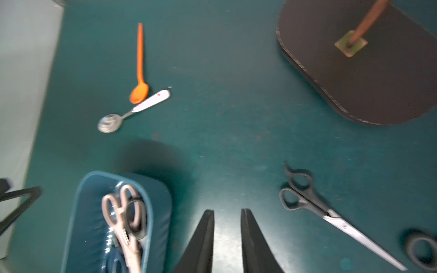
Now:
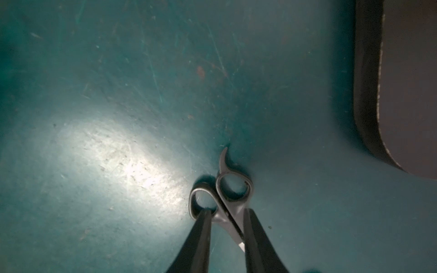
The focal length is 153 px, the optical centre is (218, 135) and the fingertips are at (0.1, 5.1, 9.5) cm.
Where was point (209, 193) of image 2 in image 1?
[288, 190]
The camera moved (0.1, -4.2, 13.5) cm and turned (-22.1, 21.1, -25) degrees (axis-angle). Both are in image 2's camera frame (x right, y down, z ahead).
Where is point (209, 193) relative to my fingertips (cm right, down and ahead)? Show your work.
Same point in image 1: (288, 190)
Lens distortion: small
With the camera's turn undone = (288, 190) rotated by (22.1, -21.1, 25) degrees = (212, 138)
Parallax in y = 138 - 193 = -55 px
Pixels from centre = 138 - 135 = 3 px
Depth = (focal length · move down - pixels from centre · move ahead) / parallax = (153 · (-4.2) - 3 · 13.5) / (-55) = (-642.6 - 40.5) / (-55) = -683.1 / (-55) = 12.4 cm
Right of the camera ≈ -0.8 cm
Down from the camera ≈ 4.4 cm
From the fingertips = (right, down, depth) - fingertips = (-0.8, 4.4, 12.4) - (0.1, 5.1, 9.5) = (-0.9, -0.7, 2.9) cm
Between the fingers? no
